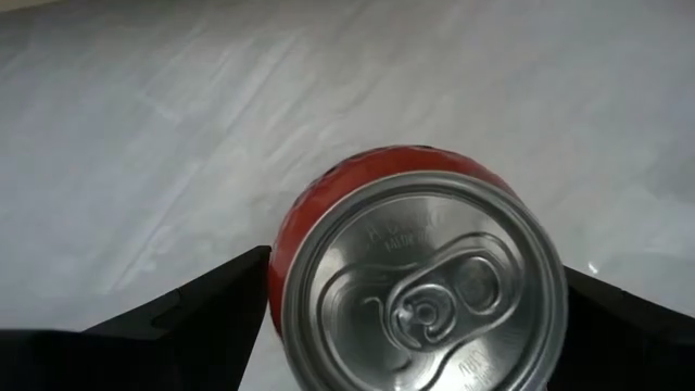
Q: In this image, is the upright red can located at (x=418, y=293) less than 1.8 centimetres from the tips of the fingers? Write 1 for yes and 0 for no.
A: 0
